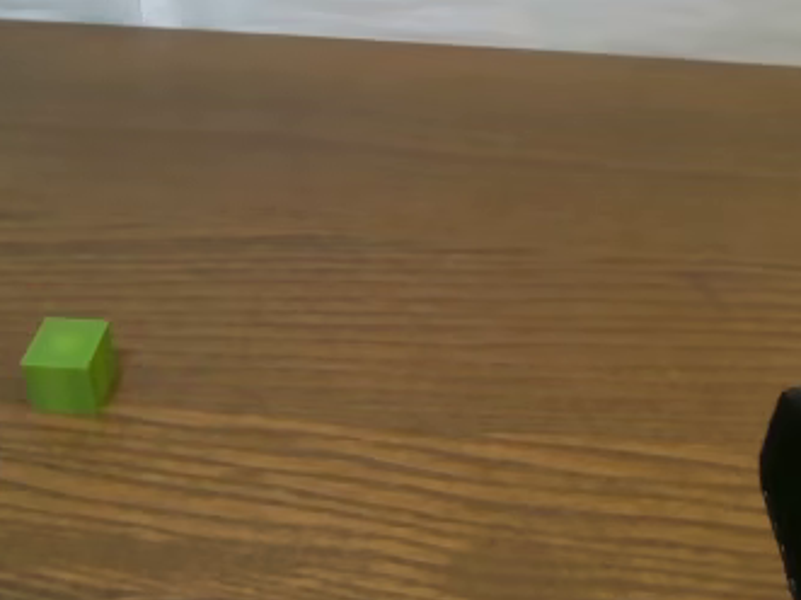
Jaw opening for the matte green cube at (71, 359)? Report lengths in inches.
Around 1.4 in across.
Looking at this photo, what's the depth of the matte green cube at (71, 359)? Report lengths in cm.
30.4 cm, roughly.
